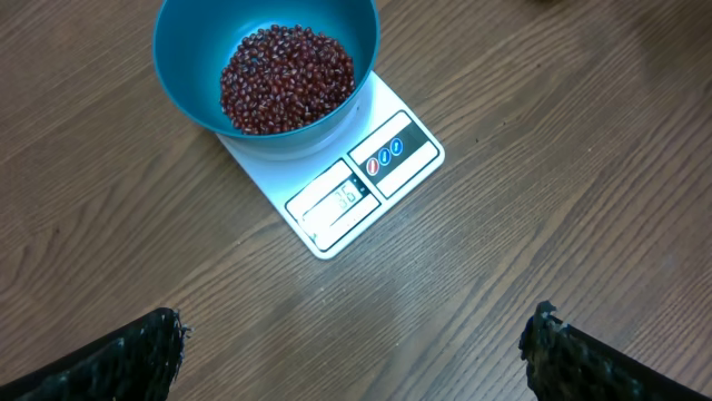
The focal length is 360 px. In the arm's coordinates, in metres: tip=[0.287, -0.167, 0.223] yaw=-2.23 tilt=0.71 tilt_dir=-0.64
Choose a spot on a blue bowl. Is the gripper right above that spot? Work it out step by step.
Blue bowl: pixel (204, 27)
Where the gripper would land: (360, 305)
Offset right in the picture ≈ -0.135 m
Offset up in the picture ≈ 0.228 m
Picture right, in the arm's axes = (cos(yaw), sin(yaw)) = (cos(-2.23), sin(-2.23)) = (-0.612, -0.790)
Picture up, in the arm's axes = (-sin(yaw), cos(yaw)) = (0.790, -0.612)
Move = offset right × picture right + offset up × picture up = -0.135 × (-0.612, -0.790) + 0.228 × (0.790, -0.612) = (0.263, -0.033) m
Target = tip + move = (0.287, -0.167) + (0.263, -0.033) = (0.550, -0.200) m
Length of the move = √(0.263² + (-0.033)²) = 0.265 m
Lined up (within 0.02 m)? 0.265 ≥ 0.02, so no
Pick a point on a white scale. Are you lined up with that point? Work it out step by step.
White scale: pixel (332, 182)
Where the gripper would land: (360, 305)
Offset right in the picture ≈ -0.026 m
Offset up in the picture ≈ 0.106 m
Picture right, in the arm's axes = (cos(yaw), sin(yaw)) = (cos(-2.23), sin(-2.23)) = (-0.612, -0.790)
Picture up, in the arm's axes = (-sin(yaw), cos(yaw)) = (0.790, -0.612)
Move = offset right × picture right + offset up × picture up = -0.026 × (-0.612, -0.790) + 0.106 × (0.790, -0.612) = (0.100, -0.044) m
Target = tip + move = (0.287, -0.167) + (0.100, -0.044) = (0.387, -0.211) m
Length of the move = √(0.100² + (-0.044)²) = 0.109 m
Lined up (within 0.02 m)? 0.109 ≥ 0.02, so no
